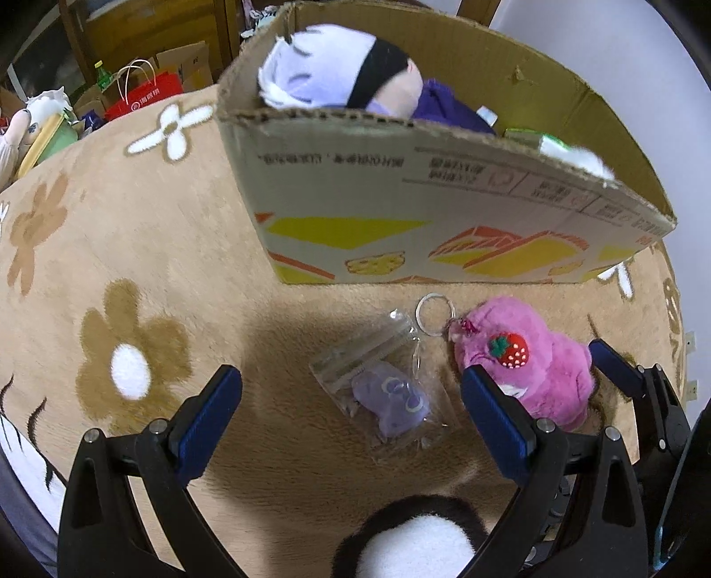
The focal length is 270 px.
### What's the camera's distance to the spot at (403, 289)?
15.7 centimeters

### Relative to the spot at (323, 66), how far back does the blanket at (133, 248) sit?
7.6 centimeters

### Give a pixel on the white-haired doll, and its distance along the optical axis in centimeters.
(338, 74), 7.3 centimeters

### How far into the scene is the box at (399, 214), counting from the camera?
8.7 centimeters

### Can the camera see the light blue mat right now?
No

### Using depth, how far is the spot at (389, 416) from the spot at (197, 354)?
11.0 centimeters

